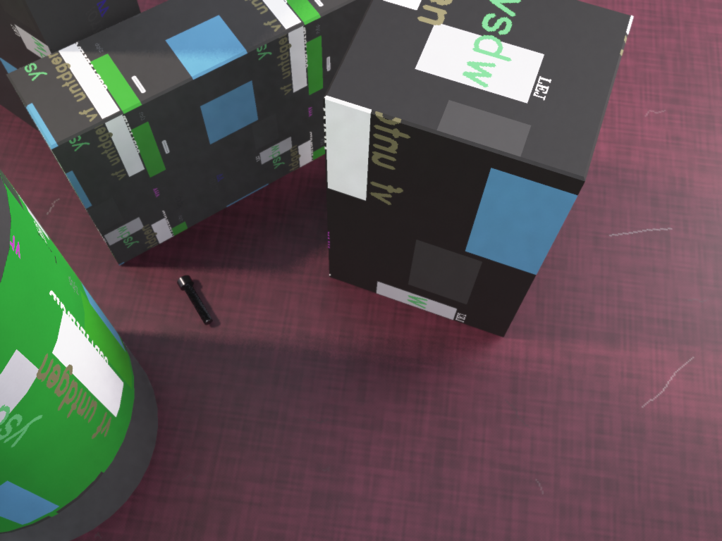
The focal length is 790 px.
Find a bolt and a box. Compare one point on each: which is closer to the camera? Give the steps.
Bolt: pixel (194, 298), depth ≈ 33.2 cm
Box: pixel (463, 146), depth ≈ 22.7 cm
Compare the depths: 22.7 < 33.2
Closer to the camera: box
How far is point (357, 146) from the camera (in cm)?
24.6
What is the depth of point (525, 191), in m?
0.235
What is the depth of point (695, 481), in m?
0.308
